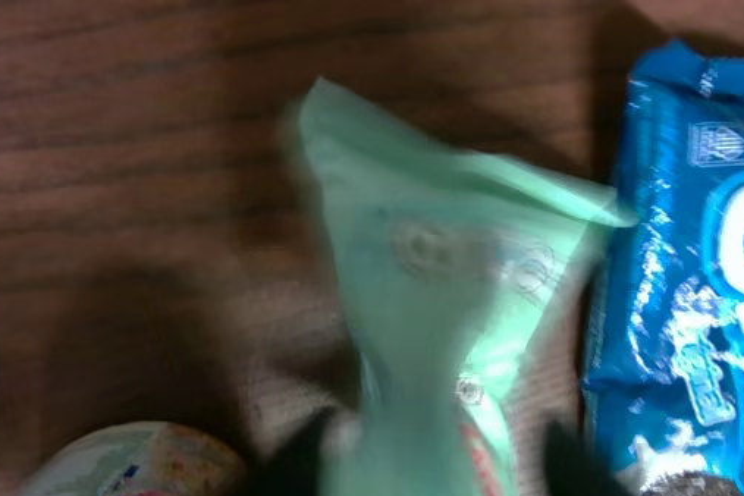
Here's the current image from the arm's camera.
the mint-green snack bag seen at 442,279 sideways correction:
Right 0.2 inches.
fingertip plane to the blue Oreo pack seen at 719,294:
1.6 inches.
claw alignment to the blue Oreo pack seen at 719,294:
Right 3.1 inches and up 0.4 inches.
end effector to the mint-green snack bag seen at 442,279 axial:
1.7 inches.
the mint-green snack bag seen at 442,279 vertical displacement from end effector boresight, wrist camera:
Up 0.5 inches.
